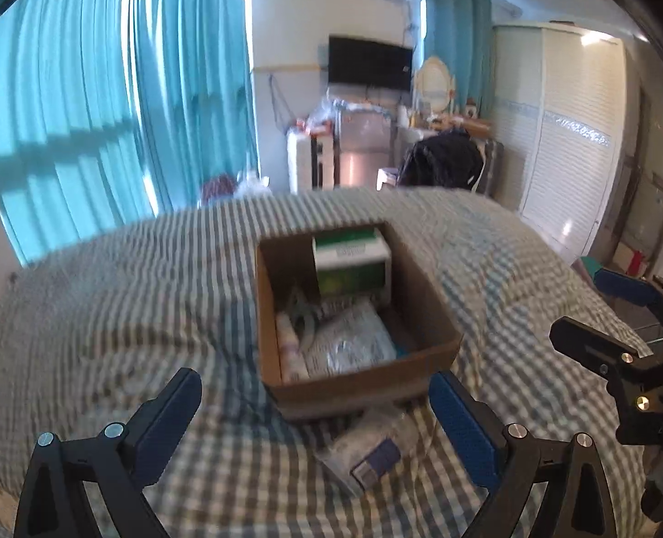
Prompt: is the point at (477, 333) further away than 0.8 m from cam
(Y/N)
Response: N.

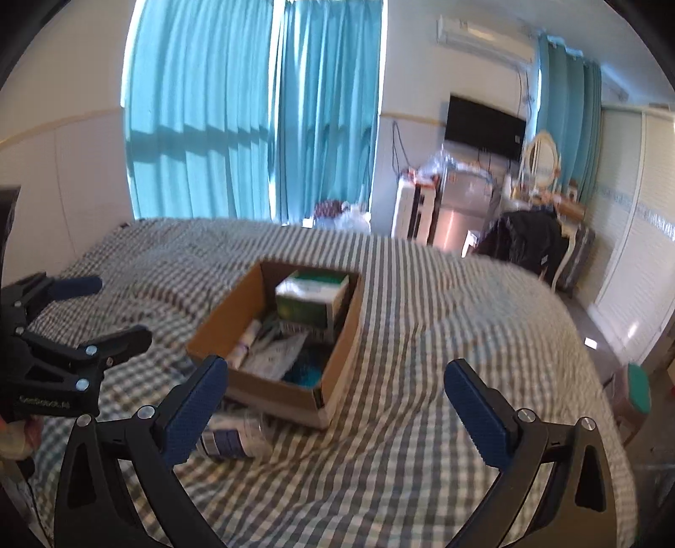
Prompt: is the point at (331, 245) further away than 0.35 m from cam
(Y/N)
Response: Y.

